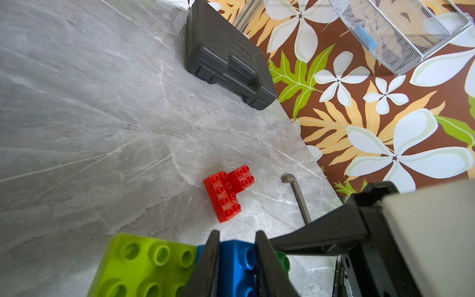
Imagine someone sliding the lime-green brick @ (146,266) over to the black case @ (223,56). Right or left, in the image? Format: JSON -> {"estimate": "right"}
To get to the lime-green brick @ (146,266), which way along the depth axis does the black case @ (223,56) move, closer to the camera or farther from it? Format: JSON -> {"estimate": "closer"}
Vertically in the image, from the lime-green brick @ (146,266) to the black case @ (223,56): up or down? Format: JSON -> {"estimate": "up"}
